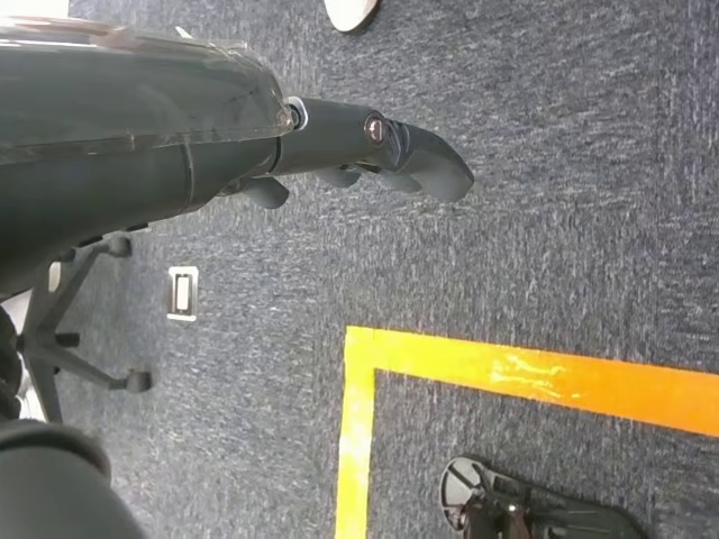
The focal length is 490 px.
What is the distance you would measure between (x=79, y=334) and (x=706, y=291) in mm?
1421

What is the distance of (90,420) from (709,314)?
54.02 inches

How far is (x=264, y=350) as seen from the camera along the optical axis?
33.51 inches

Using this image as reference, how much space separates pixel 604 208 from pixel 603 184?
0.086ft

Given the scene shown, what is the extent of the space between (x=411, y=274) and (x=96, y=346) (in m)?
1.004

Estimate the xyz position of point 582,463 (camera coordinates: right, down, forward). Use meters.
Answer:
(0.238, 0.207, 0.532)

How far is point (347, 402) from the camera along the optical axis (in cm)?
73.1

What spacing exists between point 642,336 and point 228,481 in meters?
0.738

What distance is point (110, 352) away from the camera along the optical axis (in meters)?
1.212

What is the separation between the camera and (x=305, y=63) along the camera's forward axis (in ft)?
2.757

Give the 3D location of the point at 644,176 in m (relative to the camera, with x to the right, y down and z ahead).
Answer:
(0.295, -0.097, 0.518)

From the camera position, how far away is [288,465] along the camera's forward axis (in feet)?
2.635

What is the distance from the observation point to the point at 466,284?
62.8 centimetres

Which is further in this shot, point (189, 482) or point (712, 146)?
point (189, 482)

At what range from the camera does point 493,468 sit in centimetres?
58.5

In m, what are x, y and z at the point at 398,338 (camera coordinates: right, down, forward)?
(0.053, 0.096, 0.683)

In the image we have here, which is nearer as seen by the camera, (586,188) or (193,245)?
(586,188)

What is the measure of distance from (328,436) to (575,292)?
0.421m

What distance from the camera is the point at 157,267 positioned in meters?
1.097

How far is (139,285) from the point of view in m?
1.140

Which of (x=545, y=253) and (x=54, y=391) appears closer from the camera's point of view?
(x=545, y=253)
